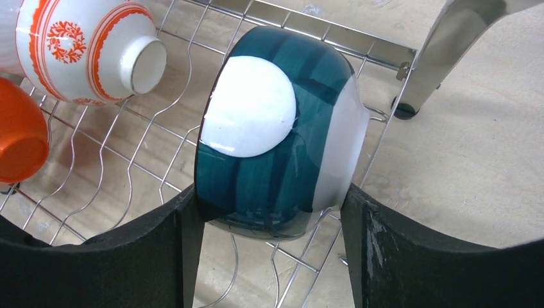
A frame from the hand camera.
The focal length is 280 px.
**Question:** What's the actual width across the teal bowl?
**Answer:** Approximately 6.7 centimeters.

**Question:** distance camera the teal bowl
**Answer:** Approximately 10.6 centimeters.

